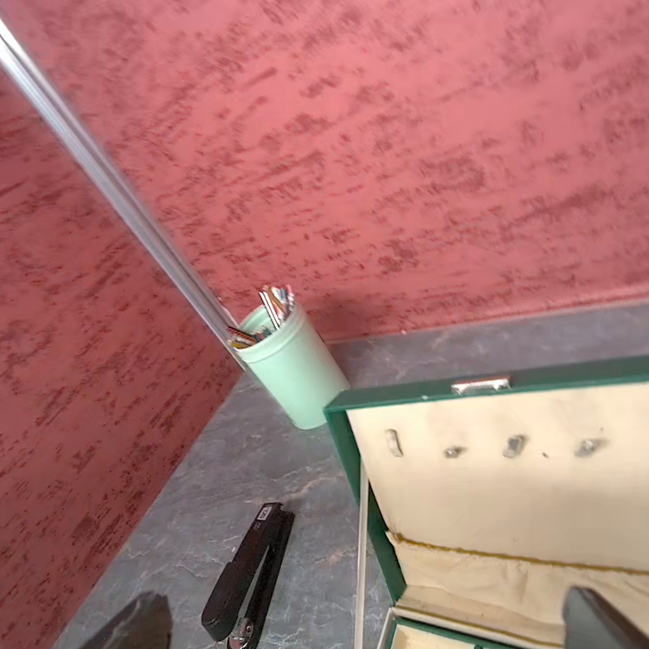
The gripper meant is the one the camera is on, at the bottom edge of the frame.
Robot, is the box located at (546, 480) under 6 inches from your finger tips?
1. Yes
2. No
2
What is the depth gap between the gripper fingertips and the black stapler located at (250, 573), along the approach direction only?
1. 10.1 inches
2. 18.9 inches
1
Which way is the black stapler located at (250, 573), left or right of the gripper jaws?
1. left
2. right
1
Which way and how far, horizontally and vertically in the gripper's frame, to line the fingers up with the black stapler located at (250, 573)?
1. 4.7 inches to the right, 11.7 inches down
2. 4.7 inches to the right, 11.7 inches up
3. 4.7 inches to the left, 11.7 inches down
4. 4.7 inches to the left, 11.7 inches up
3
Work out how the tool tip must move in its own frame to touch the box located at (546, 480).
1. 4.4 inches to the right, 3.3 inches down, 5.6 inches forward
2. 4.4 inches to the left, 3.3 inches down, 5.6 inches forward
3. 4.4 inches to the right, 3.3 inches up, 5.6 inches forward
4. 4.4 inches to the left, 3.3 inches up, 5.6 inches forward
1
